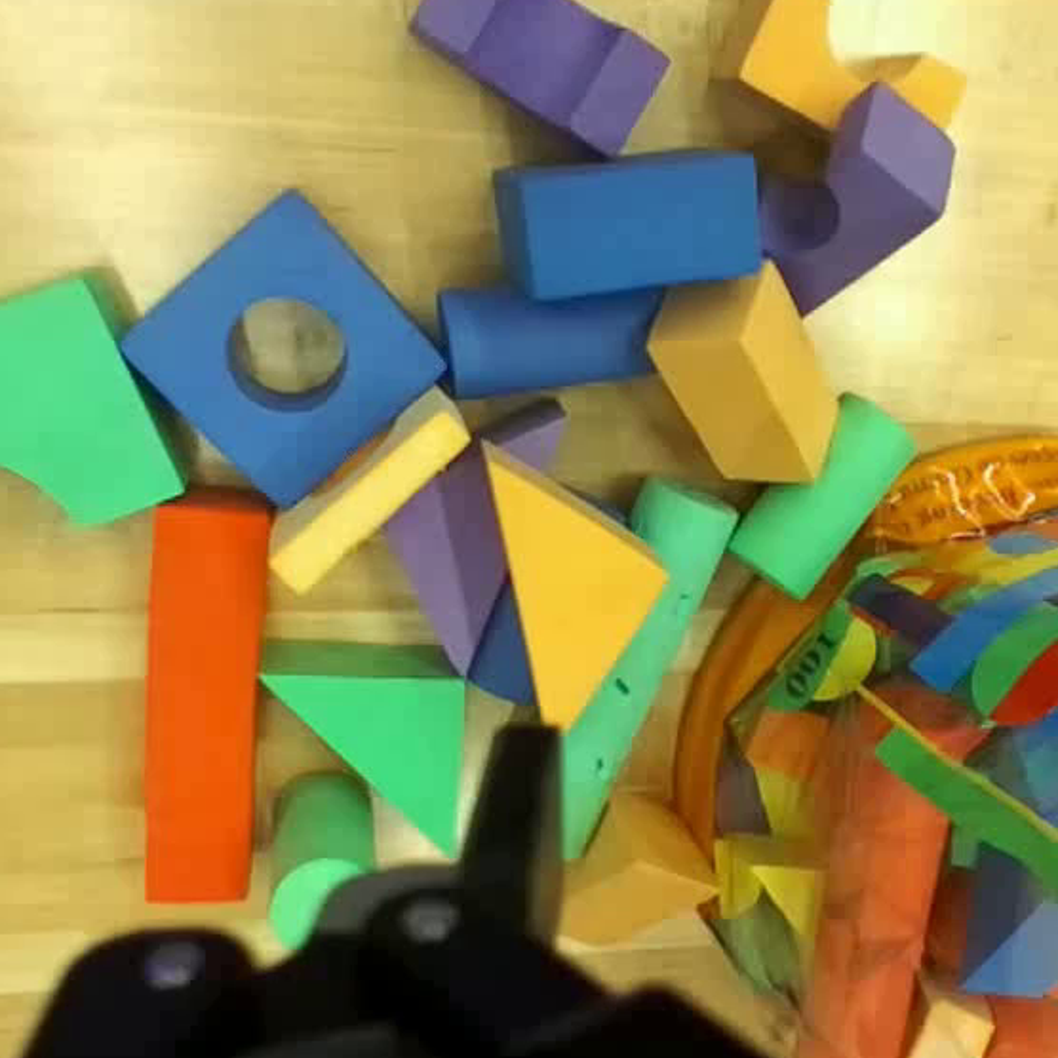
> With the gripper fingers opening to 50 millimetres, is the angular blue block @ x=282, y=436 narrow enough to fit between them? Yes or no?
No
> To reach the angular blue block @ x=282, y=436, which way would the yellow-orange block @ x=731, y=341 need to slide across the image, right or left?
Left
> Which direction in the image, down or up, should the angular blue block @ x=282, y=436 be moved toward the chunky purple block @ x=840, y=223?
Up
